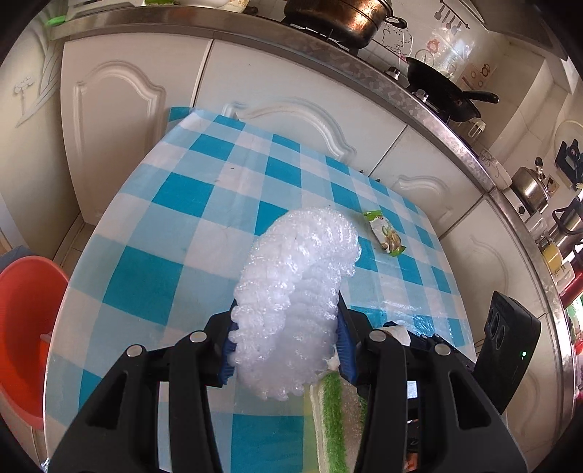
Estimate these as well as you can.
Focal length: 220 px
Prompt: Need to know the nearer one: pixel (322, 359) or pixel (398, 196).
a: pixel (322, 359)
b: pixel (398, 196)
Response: a

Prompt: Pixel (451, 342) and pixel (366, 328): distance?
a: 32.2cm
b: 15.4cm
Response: a

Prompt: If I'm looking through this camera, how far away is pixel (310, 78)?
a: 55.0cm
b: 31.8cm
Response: b

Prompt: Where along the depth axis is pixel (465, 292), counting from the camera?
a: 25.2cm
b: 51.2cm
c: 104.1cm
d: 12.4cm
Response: b

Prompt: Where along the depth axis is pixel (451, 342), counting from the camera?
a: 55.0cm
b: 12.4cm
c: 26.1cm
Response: c

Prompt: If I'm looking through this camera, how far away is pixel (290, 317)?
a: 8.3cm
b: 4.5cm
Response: a

